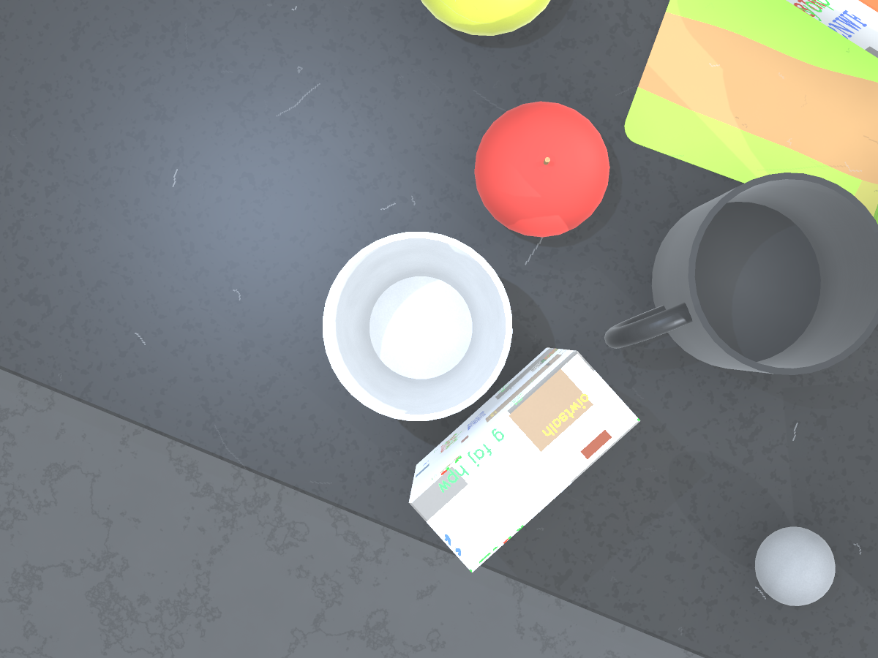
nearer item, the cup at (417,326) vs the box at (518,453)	The box.
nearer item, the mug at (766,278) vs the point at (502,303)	The point at (502,303).
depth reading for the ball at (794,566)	28.7 in.
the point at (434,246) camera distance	26.5 in.
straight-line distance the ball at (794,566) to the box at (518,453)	8.2 in.
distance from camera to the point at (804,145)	30.2 in.
